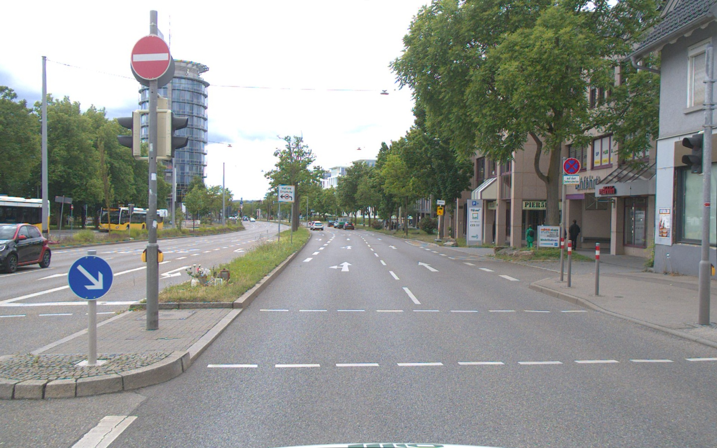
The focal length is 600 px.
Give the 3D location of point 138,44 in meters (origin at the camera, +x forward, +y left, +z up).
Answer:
(8.39, 3.14, 2.34)

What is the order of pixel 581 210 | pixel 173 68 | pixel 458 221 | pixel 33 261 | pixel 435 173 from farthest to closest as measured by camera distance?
pixel 458 221 > pixel 435 173 > pixel 581 210 > pixel 33 261 > pixel 173 68

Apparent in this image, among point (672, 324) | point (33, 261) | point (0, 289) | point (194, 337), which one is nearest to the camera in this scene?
point (194, 337)

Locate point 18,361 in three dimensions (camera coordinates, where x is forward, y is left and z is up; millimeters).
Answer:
(6009, 3453, -1336)

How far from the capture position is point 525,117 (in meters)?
22.7

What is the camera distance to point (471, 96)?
2388cm

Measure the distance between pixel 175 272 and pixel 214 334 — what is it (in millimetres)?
12415

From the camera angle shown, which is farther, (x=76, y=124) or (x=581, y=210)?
(x=76, y=124)

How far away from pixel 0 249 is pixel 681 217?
2071 cm

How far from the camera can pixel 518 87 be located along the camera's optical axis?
21.8 meters

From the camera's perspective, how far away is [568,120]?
905 inches

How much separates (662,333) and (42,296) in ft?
40.0

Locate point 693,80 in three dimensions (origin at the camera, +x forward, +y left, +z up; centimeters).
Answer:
(1678, -915, 371)

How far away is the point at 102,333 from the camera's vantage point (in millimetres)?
8006

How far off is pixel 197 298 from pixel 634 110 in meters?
17.7

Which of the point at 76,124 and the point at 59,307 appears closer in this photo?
the point at 59,307

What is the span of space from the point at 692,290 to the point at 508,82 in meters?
11.6

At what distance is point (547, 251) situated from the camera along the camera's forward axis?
83.1ft

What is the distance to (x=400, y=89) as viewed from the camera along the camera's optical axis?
89.9 feet

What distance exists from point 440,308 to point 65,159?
70.0 m

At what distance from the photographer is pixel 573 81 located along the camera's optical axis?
21.8 meters

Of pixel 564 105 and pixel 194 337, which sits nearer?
pixel 194 337

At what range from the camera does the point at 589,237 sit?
37606 millimetres
